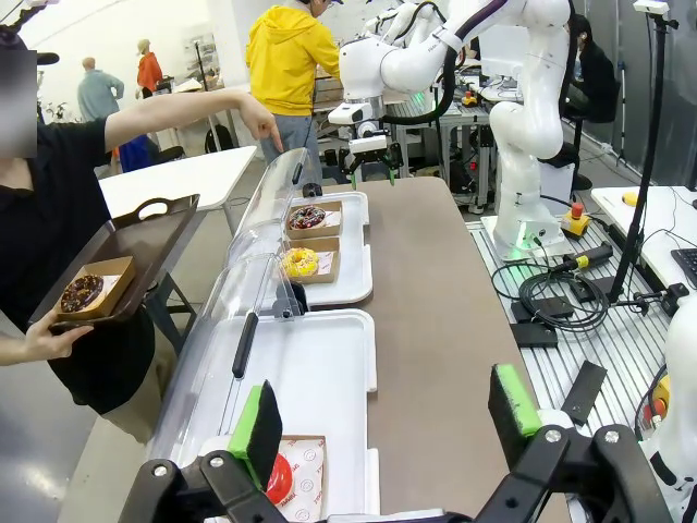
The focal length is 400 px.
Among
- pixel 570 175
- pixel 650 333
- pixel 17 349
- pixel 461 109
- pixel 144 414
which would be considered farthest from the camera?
pixel 461 109

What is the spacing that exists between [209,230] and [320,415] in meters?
2.707

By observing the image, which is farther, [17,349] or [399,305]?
[399,305]

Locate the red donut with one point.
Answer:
[279, 479]

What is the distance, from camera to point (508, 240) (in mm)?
1063

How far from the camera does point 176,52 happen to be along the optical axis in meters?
4.050

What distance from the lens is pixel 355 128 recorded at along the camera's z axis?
2.560 ft

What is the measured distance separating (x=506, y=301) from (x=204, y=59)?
4.662 metres

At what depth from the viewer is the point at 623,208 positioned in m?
1.036

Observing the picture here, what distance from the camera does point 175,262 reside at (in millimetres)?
2683

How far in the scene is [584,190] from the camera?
283.3 cm

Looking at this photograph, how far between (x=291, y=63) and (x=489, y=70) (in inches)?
55.12

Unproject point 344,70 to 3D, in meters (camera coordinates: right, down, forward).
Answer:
(-0.006, -0.417, 0.767)

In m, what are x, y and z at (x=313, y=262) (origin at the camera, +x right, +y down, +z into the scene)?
(-0.074, -0.011, 0.846)

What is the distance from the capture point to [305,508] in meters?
0.439

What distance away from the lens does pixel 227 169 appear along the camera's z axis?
156.7cm

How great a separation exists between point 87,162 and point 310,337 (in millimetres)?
586

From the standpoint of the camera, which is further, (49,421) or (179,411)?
(49,421)
